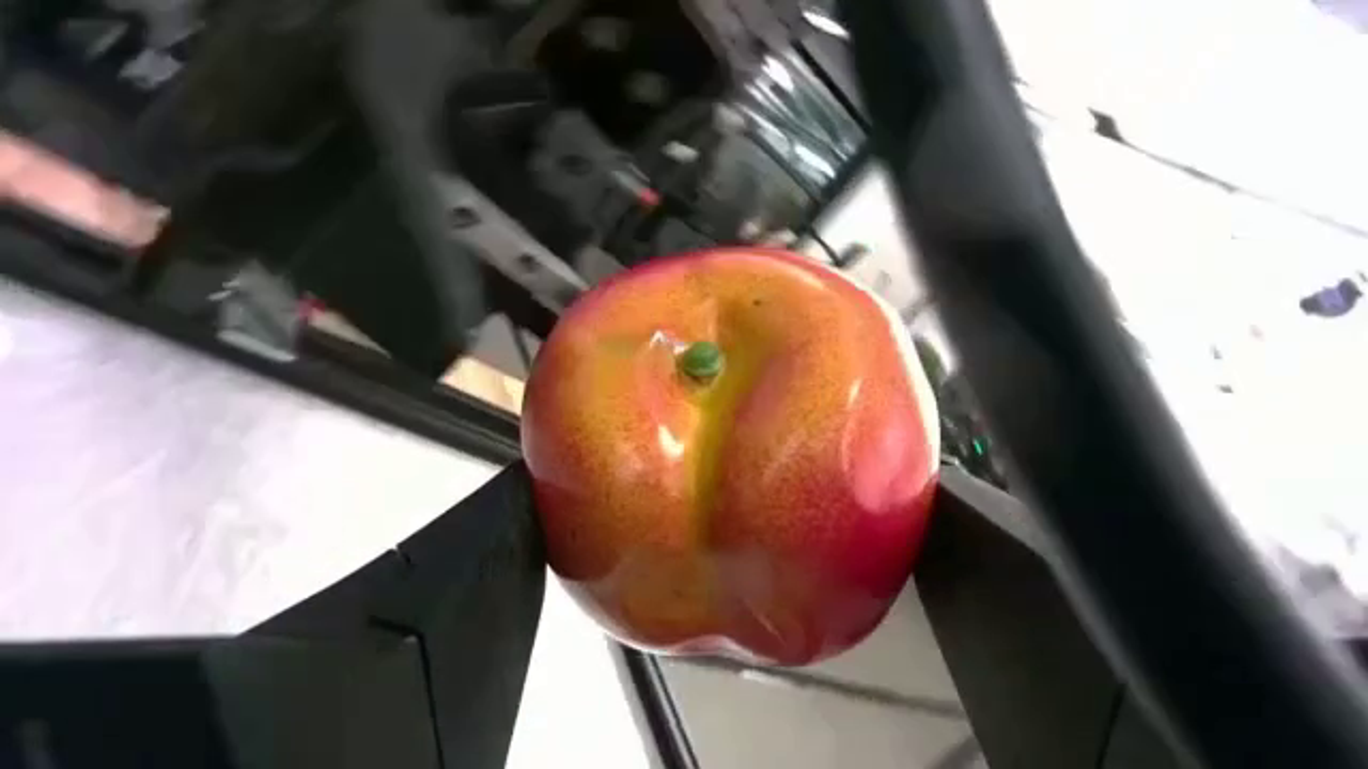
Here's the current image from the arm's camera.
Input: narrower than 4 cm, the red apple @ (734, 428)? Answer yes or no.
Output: No
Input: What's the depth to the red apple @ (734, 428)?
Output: Roughly 3.5 in
